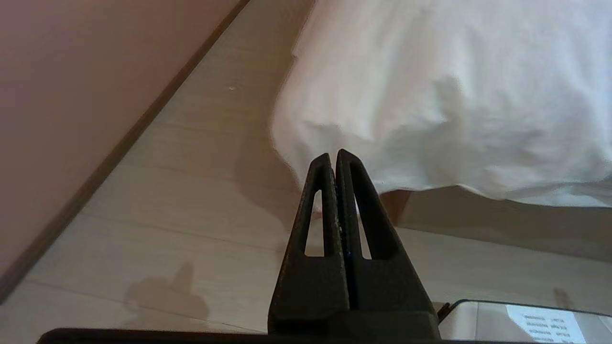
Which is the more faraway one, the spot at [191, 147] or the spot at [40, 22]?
The spot at [191, 147]
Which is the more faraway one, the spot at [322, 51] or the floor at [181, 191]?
The floor at [181, 191]
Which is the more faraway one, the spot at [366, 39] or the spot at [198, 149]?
The spot at [198, 149]
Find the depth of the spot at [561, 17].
369 mm
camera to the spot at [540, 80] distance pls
372 mm
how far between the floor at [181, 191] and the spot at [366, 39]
687 mm
